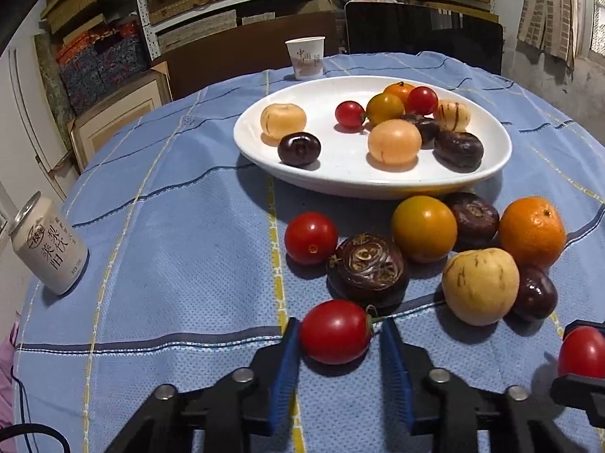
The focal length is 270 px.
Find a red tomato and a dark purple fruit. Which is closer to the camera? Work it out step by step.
Red tomato: at (312, 233), depth ≈ 13.9 cm
Dark purple fruit: at (297, 149), depth ≈ 18.3 cm
Comparison: 13.9 < 18.3
Closer to the camera: red tomato
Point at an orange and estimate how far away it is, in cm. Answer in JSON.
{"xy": [530, 227], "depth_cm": 12.3}
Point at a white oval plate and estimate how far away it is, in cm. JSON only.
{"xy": [343, 163], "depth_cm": 20.5}
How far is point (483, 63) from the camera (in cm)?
109.9
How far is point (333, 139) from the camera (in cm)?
23.2
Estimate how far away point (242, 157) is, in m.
0.237
